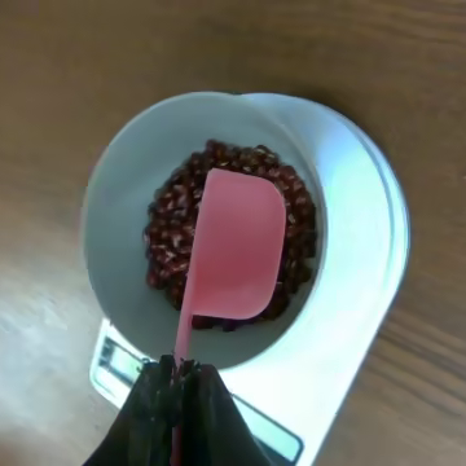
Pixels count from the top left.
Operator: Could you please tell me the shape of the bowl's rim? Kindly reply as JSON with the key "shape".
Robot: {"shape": "round"}
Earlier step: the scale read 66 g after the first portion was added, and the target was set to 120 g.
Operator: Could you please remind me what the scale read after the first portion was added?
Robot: 66 g
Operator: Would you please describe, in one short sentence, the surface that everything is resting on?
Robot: The items are on a brown surface that looks like wood.
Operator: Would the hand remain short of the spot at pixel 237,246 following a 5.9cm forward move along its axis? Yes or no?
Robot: No.
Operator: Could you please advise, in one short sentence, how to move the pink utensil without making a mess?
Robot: Move it slowly and gently so that nothing gets flicked over the rim.
